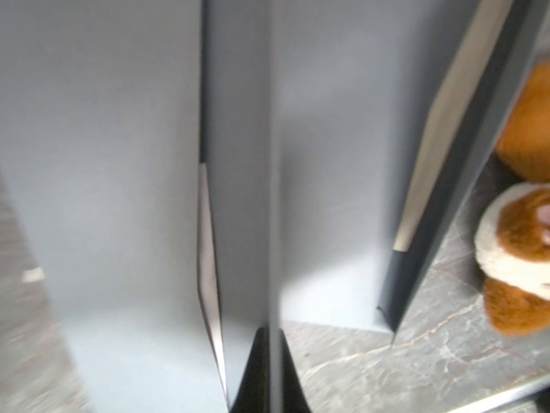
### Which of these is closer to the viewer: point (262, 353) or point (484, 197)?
point (262, 353)

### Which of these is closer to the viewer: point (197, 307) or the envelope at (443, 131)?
envelope at (443, 131)

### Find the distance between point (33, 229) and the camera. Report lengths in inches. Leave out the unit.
4.3

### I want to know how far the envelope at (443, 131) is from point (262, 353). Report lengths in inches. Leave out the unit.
4.5

